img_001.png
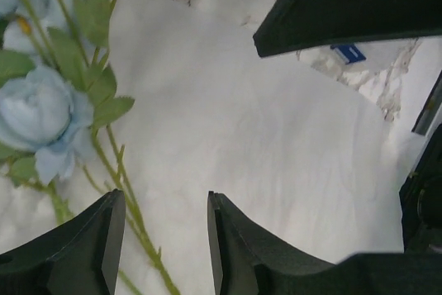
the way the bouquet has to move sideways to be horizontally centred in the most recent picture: right.
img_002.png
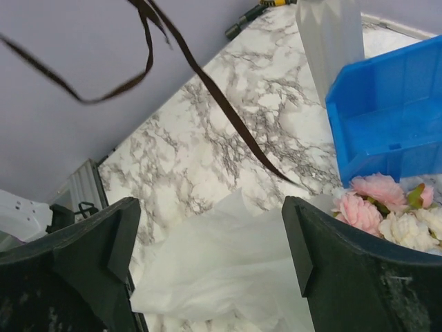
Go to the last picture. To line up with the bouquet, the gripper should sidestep right.
